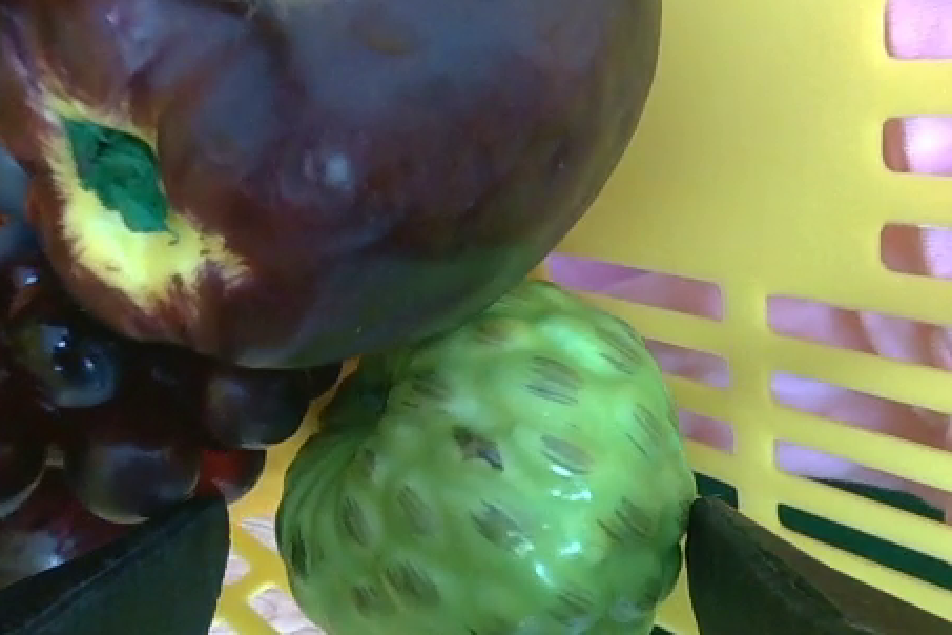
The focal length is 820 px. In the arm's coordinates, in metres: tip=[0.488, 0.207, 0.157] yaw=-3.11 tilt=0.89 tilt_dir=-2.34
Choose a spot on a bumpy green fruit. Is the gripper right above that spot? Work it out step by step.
Bumpy green fruit: pixel (490, 490)
Going straight down, the gripper lands at: (452, 518)
Gap right in the image ≈ -0.014 m (as if seen from straight overhead; perspective puts the point's pixel right of the landing spot)
Gap up in the image ≈ 0.017 m
Image right, in the arm's axes = (cos(yaw), sin(yaw)) = (cos(-3.11), sin(-3.11)) = (-1.000, -0.032)
Image up, in the arm's axes = (-sin(yaw), cos(yaw)) = (0.032, -1.000)
Move = gap right · image right + gap up · image up = -0.014 · (-1.000, -0.032) + 0.017 · (0.032, -1.000) = (0.015, -0.017) m
Goal = tip + move = (0.488, 0.207) + (0.015, -0.017) = (0.503, 0.190) m
Distance to move = √(0.015² + (-0.017)²) = 0.023 m
Lined up (within 0.02 m)? 0.023 ≥ 0.02, so no
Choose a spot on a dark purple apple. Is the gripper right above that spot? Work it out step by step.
Dark purple apple: pixel (347, 99)
Going straight down, the gripper lands at: (452, 518)
Gap right in the image ≈ -0.043 m
Gap up in the image ≈ 0.067 m
Image right, in the arm's axes = (cos(yaw), sin(yaw)) = (cos(-3.11), sin(-3.11)) = (-1.000, -0.032)
Image up, in the arm's axes = (-sin(yaw), cos(yaw)) = (0.032, -1.000)
Move = gap right · image right + gap up · image up = -0.043 · (-1.000, -0.032) + 0.067 · (0.032, -1.000) = (0.045, -0.066) m
Goal = tip + move = (0.488, 0.207) + (0.045, -0.066) = (0.533, 0.141) m
Distance to move = √(0.045² + (-0.066)²) = 0.080 m
Lined up (within 0.02 m)? 0.080 ≥ 0.02, so no
